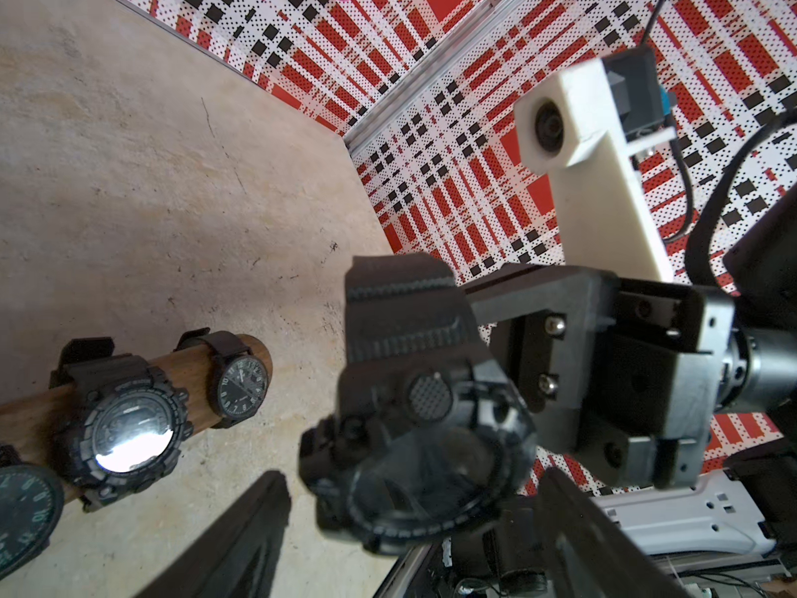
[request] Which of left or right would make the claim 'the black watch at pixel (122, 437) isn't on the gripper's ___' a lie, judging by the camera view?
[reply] left
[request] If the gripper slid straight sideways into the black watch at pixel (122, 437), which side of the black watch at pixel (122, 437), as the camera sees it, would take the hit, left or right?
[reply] right
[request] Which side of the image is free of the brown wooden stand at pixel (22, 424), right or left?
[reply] right
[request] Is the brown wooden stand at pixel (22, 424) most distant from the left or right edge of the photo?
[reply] right
